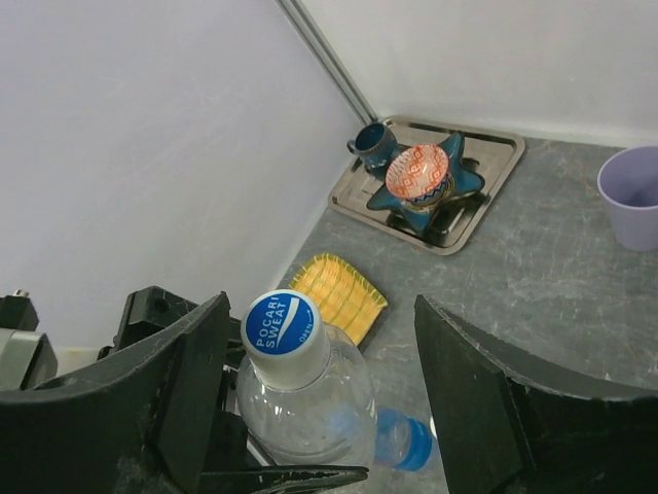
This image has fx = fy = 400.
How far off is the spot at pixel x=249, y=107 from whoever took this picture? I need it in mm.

783 millimetres.

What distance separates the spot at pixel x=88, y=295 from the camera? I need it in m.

0.686 metres.

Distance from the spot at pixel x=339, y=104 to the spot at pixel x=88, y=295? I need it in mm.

649 millimetres.

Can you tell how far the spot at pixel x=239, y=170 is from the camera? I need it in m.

0.808 metres.

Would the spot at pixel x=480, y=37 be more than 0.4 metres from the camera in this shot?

Yes.

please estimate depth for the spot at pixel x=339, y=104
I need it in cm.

92.7 centimetres.

